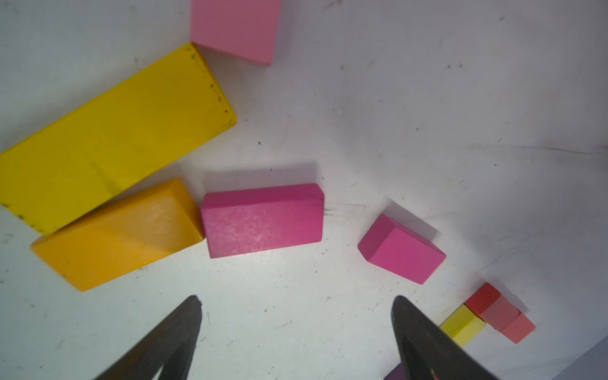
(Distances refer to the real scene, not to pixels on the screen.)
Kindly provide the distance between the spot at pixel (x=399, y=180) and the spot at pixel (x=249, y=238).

0.096 meters.

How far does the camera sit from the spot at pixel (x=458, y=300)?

0.209 meters.

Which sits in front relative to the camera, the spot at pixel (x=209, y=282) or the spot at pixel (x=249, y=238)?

The spot at pixel (x=249, y=238).

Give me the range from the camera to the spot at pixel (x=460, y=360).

0.061 meters.

